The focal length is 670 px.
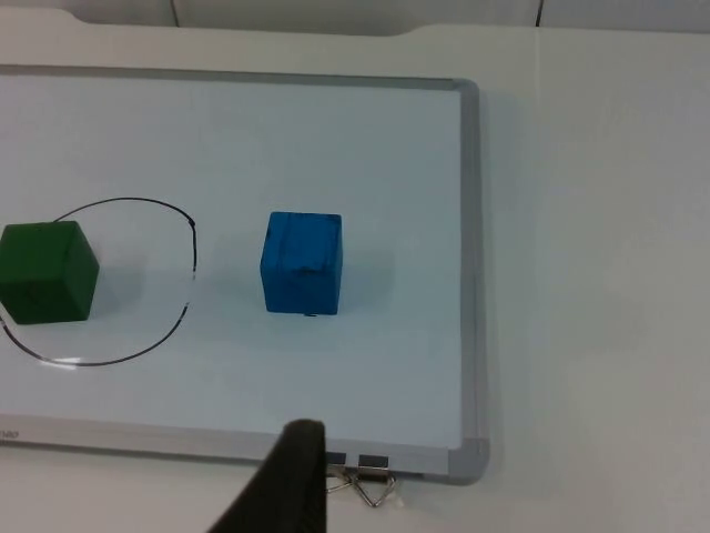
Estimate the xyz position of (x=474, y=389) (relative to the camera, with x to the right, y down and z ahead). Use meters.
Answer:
(0.075, 0.064, 0.421)

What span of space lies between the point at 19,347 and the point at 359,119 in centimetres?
32.8

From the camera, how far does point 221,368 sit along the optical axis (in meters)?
0.437

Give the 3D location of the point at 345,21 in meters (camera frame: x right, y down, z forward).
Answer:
(-0.009, -0.283, 0.728)

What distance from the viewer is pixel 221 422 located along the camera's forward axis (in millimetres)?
412

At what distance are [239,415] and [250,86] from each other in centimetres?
34.5

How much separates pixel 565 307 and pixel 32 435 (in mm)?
351

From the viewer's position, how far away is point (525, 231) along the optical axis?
0.511m

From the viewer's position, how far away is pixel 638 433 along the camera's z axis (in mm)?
404

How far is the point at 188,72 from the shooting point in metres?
0.649

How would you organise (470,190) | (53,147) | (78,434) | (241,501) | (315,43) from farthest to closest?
(315,43) → (53,147) → (470,190) → (78,434) → (241,501)

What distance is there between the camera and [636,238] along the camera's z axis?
0.502m

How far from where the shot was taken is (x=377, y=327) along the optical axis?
1.487ft

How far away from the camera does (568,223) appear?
51.4 centimetres

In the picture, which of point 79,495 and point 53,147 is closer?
point 79,495

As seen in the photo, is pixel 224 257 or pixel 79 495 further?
pixel 224 257

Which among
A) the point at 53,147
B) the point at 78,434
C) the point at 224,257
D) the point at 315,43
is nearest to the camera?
the point at 78,434

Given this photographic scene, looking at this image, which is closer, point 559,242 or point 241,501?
point 241,501

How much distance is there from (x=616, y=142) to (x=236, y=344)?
1.176 ft

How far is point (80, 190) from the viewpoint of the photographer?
550mm

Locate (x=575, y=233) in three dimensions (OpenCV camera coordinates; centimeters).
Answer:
(16.5, -3.9, 50.8)

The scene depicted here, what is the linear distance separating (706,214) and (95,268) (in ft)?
1.483
